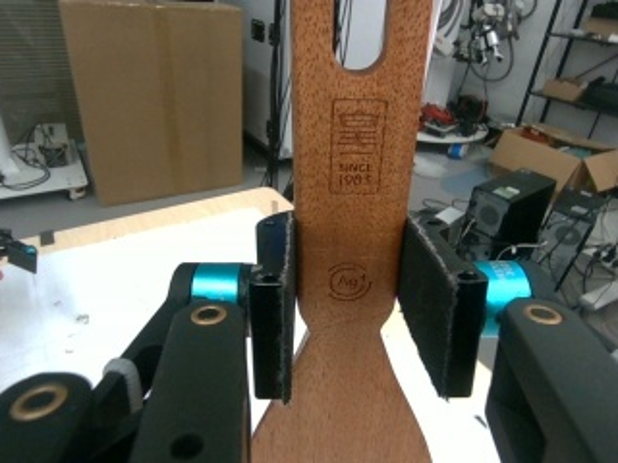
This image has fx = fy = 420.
Q: what is distance of pixel (506, 247) to the camera
A: 1.71 m
Q: I'd like the distance from the camera to pixel (420, 172).
A: 2.64 m
Q: Which of the two, pixel (506, 89) or pixel (423, 207), is further from the camera?
A: pixel (506, 89)
Q: Out of pixel (37, 64) and pixel (84, 251), which is closer in?
A: pixel (84, 251)
Q: Depth to pixel (539, 108), please.
A: 2.94 m
Q: I need the actual distance from pixel (37, 64) to pixel (506, 89), not the on-screen one.
A: 3.06 m
